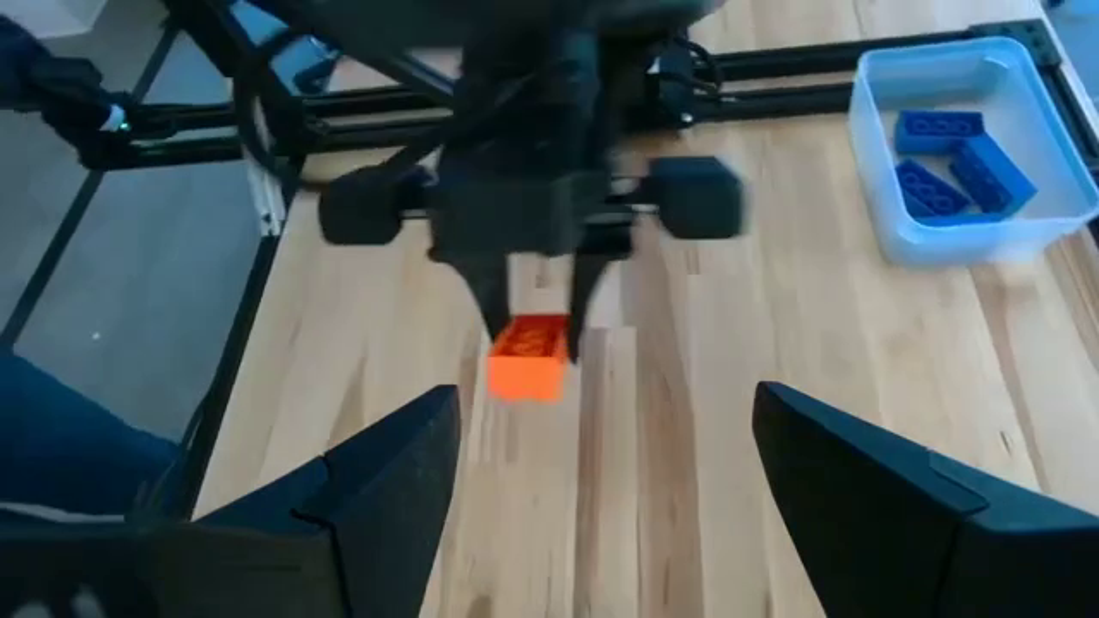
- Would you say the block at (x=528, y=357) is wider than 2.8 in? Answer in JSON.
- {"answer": false}
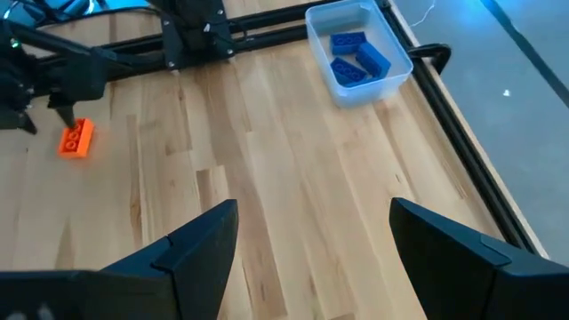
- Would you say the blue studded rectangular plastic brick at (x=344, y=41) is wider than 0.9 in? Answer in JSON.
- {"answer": true}
